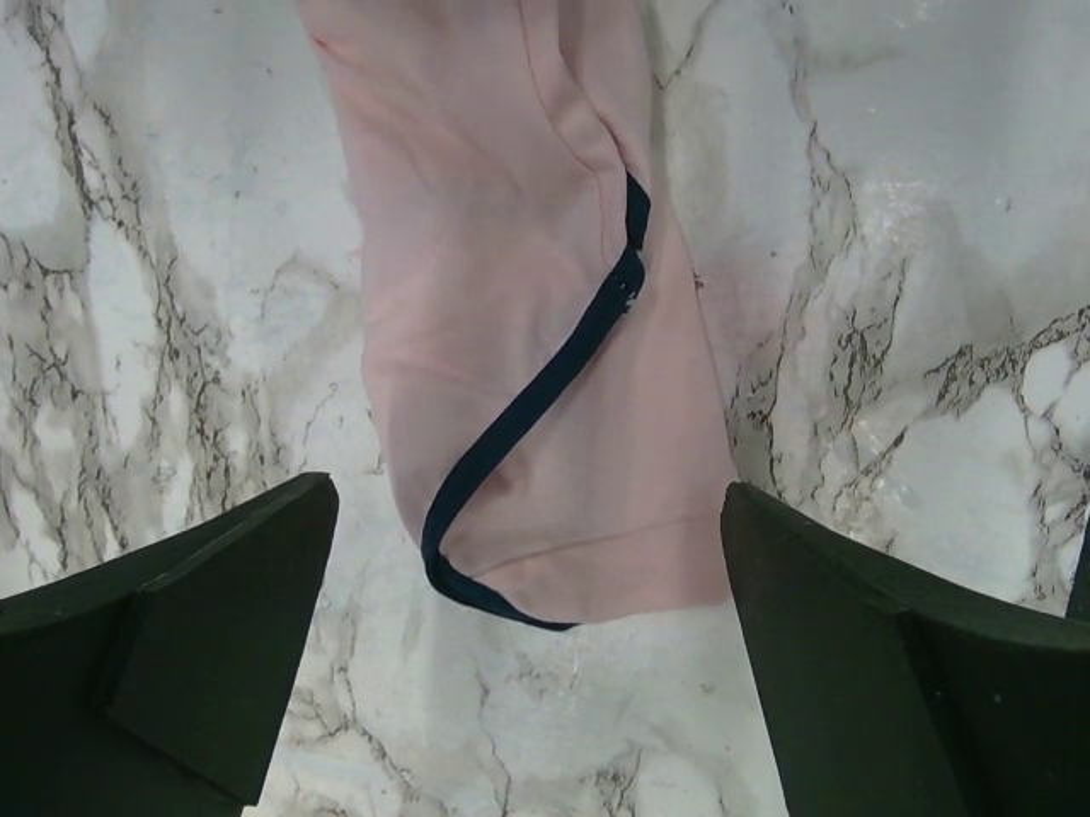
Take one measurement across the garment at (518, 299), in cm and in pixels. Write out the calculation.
Actual size: about 9.4 cm
Edge pixels: (365, 326), (691, 270)
Size in pixels = sqrt((691 - 365)^2 + (326 - 270)^2) = 331 px
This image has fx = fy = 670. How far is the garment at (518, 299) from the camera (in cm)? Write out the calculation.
Distance = focal length * actual size / size in pixels = 670 * 9.4 / 331 = 19.0 cm
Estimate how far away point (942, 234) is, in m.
0.167
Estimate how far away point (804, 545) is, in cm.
10.2
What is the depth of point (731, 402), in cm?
18.4
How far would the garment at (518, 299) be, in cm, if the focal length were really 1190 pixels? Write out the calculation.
Distance = focal length * actual size / size in pixels = 1190 * 9.4 / 331 = 33.8 cm
